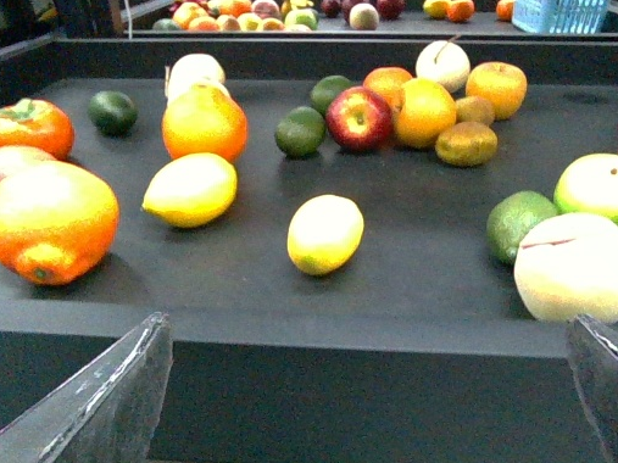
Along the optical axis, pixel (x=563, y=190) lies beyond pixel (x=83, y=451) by 35 cm.
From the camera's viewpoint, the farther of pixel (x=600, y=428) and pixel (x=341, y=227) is pixel (x=341, y=227).
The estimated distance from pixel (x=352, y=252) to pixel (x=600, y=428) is 34 cm.
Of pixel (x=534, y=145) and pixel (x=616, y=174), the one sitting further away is pixel (x=534, y=145).
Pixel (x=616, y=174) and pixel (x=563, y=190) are 4 cm apart.
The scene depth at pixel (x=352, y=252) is 43 cm.
